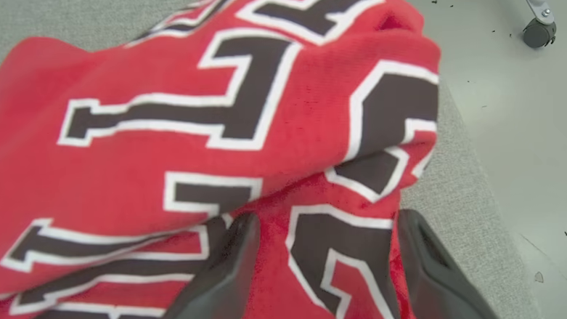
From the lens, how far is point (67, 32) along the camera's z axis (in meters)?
0.22

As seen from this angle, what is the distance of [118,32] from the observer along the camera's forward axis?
0.22 m

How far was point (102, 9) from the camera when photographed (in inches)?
9.00

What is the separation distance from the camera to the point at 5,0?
0.23 metres

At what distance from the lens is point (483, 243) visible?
193mm
